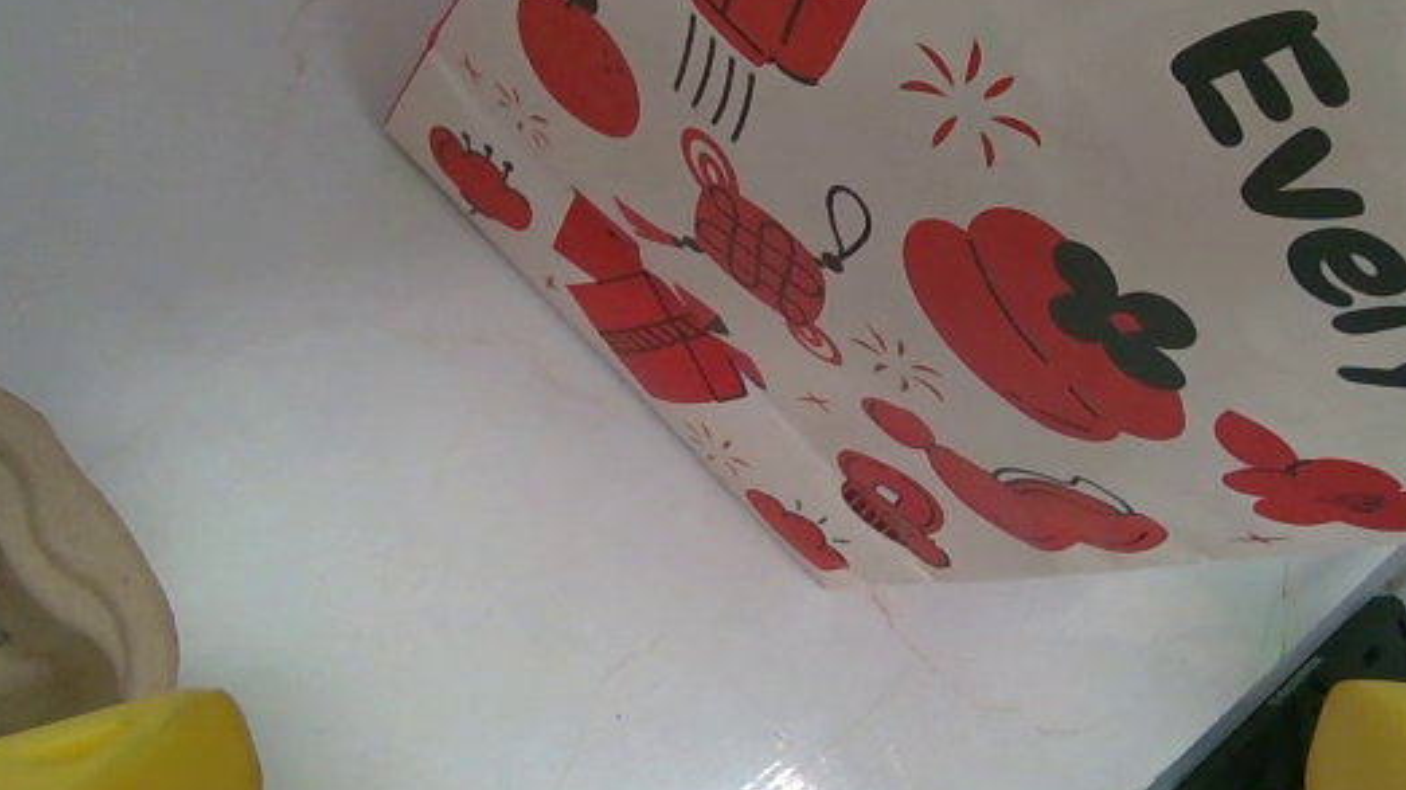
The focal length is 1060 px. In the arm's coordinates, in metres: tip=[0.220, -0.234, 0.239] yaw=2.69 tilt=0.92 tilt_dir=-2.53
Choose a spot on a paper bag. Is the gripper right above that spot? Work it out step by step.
Paper bag: pixel (955, 87)
Spot straight below the gripper: (320, 717)
Offset right in the image ≈ 0.051 m
Offset up in the image ≈ 0.097 m
Image right, in the arm's axes = (cos(yaw), sin(yaw)) = (cos(2.69), sin(2.69)) = (-0.900, 0.436)
Image up, in the arm's axes = (-sin(yaw), cos(yaw)) = (-0.436, -0.900)
Move = offset right × image right + offset up × image up = 0.051 × (-0.900, 0.436) + 0.097 × (-0.436, -0.900) = (-0.088, -0.065) m
Goal = tip + move = (0.220, -0.234) + (-0.088, -0.065) = (0.132, -0.299) m
Length of the move = √((-0.088)² + (-0.065)²) = 0.109 m
Lined up (within 0.02 m)? 0.109 ≥ 0.02, so no
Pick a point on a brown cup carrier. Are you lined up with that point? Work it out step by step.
Brown cup carrier: pixel (36, 611)
Spot straight below the gripper: (320, 717)
Offset right in the image ≈ -0.065 m
Offset up in the image ≈ 0.021 m
Image right, in the arm's axes = (cos(yaw), sin(yaw)) = (cos(2.69), sin(2.69)) = (-0.900, 0.436)
Image up, in the arm's axes = (-sin(yaw), cos(yaw)) = (-0.436, -0.900)
Move = offset right × image right + offset up × image up = -0.065 × (-0.900, 0.436) + 0.021 × (-0.436, -0.900) = (0.049, -0.047) m
Goal = tip + move = (0.220, -0.234) + (0.049, -0.047) = (0.269, -0.281) m
Length of the move = √(0.049² + (-0.047)²) = 0.068 m
Lined up (within 0.02 m)? 0.068 ≥ 0.02, so no
